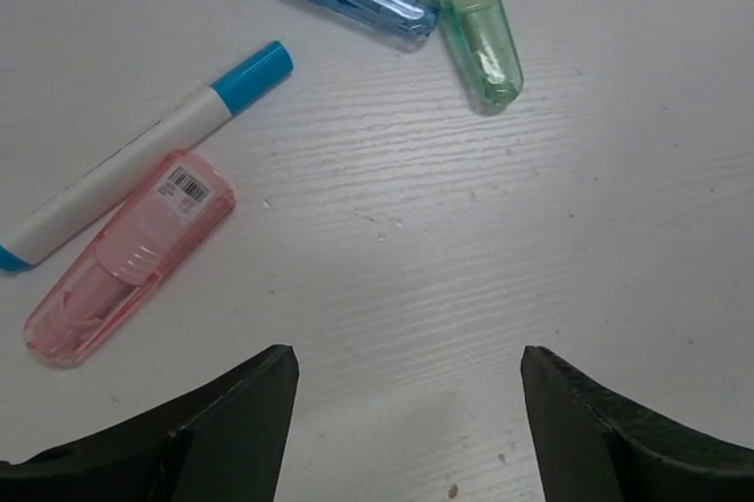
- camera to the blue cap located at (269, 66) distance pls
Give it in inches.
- The camera is 7.4 in from the blue cap located at (269, 66).
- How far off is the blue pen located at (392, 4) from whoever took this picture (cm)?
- Estimated at 19.6 cm.
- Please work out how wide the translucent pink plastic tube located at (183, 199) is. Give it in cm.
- roughly 2.5 cm
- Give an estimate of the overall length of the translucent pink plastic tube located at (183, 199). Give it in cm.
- Around 8.6 cm, longest side.
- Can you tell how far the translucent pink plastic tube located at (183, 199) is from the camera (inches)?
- 6.9 in or so.
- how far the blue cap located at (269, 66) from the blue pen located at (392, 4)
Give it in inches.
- 2.1 in
